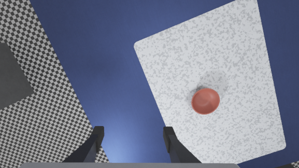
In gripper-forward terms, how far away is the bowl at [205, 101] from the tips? The bowl at [205, 101]: 274mm.
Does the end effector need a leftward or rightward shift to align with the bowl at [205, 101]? That's right.
